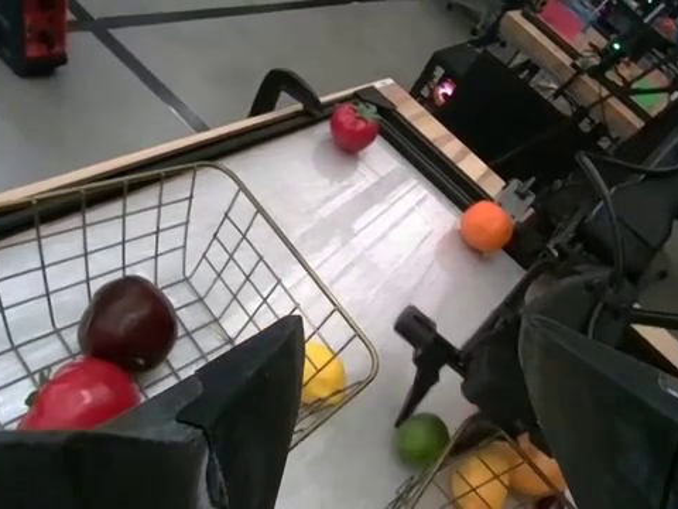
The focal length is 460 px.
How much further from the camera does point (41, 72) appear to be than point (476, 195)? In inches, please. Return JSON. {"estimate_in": 38.8}
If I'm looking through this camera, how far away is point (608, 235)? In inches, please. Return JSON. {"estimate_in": 14.0}
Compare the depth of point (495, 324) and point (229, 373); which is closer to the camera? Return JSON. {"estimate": "point (229, 373)"}
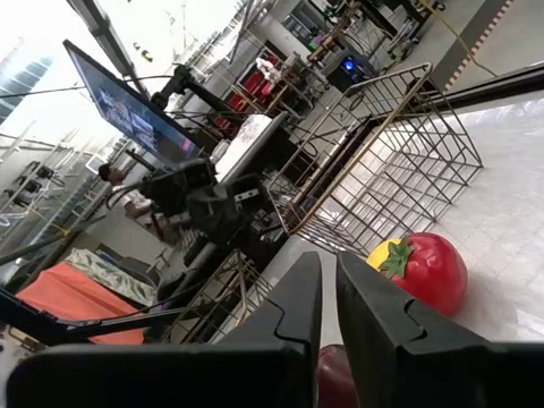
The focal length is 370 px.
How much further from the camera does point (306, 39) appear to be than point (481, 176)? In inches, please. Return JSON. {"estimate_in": 141.2}
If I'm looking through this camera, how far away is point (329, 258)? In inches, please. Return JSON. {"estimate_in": 20.6}
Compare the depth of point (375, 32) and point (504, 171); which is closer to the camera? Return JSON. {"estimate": "point (504, 171)"}
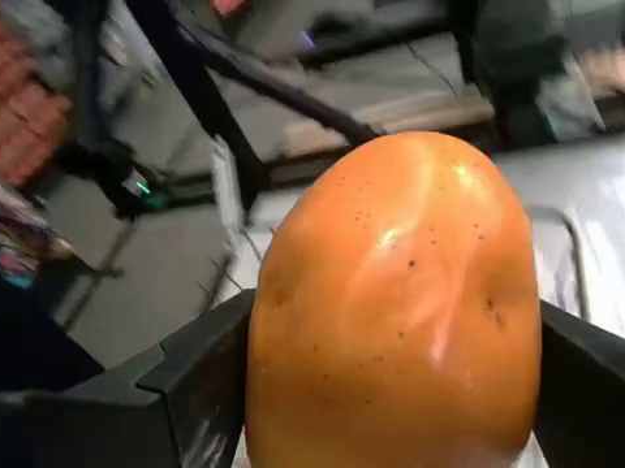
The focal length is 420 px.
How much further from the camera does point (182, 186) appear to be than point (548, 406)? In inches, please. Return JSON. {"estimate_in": 25.8}
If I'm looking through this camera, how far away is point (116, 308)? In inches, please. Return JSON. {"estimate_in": 81.9}
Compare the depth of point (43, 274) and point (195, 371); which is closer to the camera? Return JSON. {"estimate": "point (195, 371)"}
